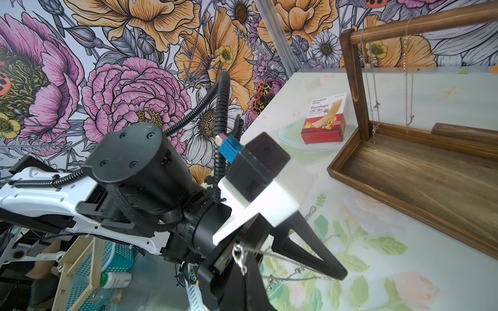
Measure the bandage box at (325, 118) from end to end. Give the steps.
True size ≈ 13.5 cm
Edge pixels: (321, 142), (330, 96)
Size in the image = √((330 − 321)² + (142 − 96)²) = 47 px
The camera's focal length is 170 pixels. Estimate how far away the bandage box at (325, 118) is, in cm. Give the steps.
Distance = focal length × true size ÷ size in the image = 170 × 13.5 ÷ 47 = 48.8 cm
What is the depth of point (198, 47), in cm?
62.4
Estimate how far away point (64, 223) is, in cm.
30.0
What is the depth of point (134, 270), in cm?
72.3
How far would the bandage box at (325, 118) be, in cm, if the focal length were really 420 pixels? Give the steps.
Distance = focal length × true size ÷ size in the image = 420 × 13.5 ÷ 47 = 120.6 cm
